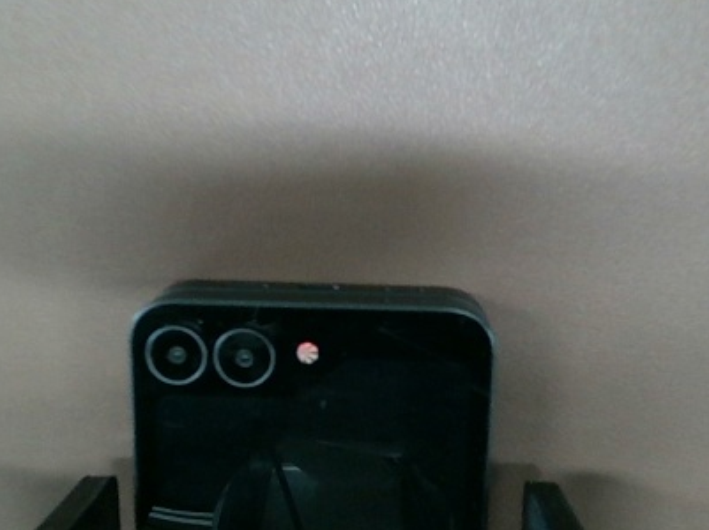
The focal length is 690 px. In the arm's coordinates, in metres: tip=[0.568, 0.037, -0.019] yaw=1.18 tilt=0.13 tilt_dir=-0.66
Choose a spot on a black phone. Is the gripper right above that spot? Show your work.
Black phone: at (313, 477)
Spot straight below the gripper: (323, 496)
Gap right in the image: about 0.002 m
Gap up in the image: about 0.021 m
Image right, in the arm's axes = (cos(yaw), sin(yaw)) = (cos(1.18), sin(1.18)) = (0.381, 0.925)
Image up, in the arm's axes = (-sin(yaw), cos(yaw)) = (-0.925, 0.381)
Move = gap right * image right + gap up * image up = 0.002 * (0.381, 0.925) + 0.021 * (-0.925, 0.381) = (-0.019, 0.010) m
New position = tip + move = (0.568, 0.037) + (-0.019, 0.010) = (0.549, 0.047) m
Length of the move = sqrt((-0.019)^2 + 0.010^2) = 0.021 m
Lined up (within 0.02 m)? 0.021 >= 0.02, so no
